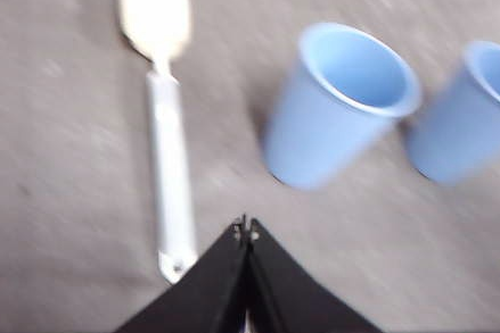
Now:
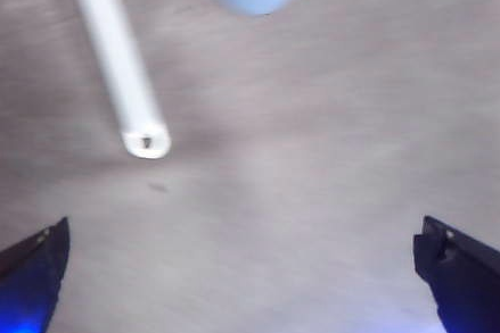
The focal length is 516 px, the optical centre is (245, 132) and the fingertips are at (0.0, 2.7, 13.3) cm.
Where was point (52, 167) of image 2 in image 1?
[89, 273]
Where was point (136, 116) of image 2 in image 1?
[176, 243]
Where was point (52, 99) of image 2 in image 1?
[106, 216]
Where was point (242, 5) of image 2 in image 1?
[284, 178]
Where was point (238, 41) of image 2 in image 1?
[277, 204]
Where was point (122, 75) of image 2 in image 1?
[172, 206]
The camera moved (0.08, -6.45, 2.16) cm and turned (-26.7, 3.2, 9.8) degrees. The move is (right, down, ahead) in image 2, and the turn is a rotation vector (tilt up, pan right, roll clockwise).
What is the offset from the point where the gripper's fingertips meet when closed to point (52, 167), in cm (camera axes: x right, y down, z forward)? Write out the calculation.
In image 1: (89, 273)
Lens distortion: small
With the camera's turn undone = (89, 273) rotated by (26.7, -3.2, -9.8) degrees = (67, 56)
Parallax in y = 56 - 167 = -111 px
Pixels from centre = 56 - 132 = -76 px
Depth = (focal length * move down - pixels from centre * move ahead) / parallax = (516 * (-6.45) - (-76) * 2.16) / (-111) = (-3328.2 - (-164.16)) / (-111) = -3164.04 / (-111) = 28.5 cm
Right of the camera = (x - centre x) * depth / focal length = (52 - 245) * 28.5 / 516 = -10.7 cm
Down from the camera = (y - centre y) * depth / focal length = (167 - 132) * 28.5 / 516 = 1.9 cm
Offset = (right, down, depth) - fingertips = (-10.7, 1.9, 28.5) - (0.0, 2.7, 13.3) = (-10.7, -0.8, 15.2) cm
If I closed now, would that point be between the fingertips? no
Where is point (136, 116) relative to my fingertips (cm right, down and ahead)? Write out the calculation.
In image 1: (176, 243)
Lens distortion: small
With the camera's turn undone = (176, 243) rotated by (26.7, -3.2, -9.8) degrees = (145, 12)
Parallax in y = 12 - 116 = -104 px
Pixels from centre = 12 - 132 = -120 px
Depth = (focal length * move down - pixels from centre * move ahead) / parallax = (516 * (-6.45) - (-120) * 2.16) / (-104) = (-3328.2 - (-259.2)) / (-104) = -3069 / (-104) = 29.5 cm
Right of the camera = (x - centre x) * depth / focal length = (136 - 245) * 29.5 / 516 = -6.2 cm
Down from the camera = (y - centre y) * depth / focal length = (116 - 132) * 29.5 / 516 = -0.9 cm
Offset = (right, down, depth) - fingertips = (-6.2, -0.9, 29.5) - (0.0, 2.7, 13.3) = (-6.2, -3.6, 16.2) cm
If I closed now, would that point be between the fingertips? no
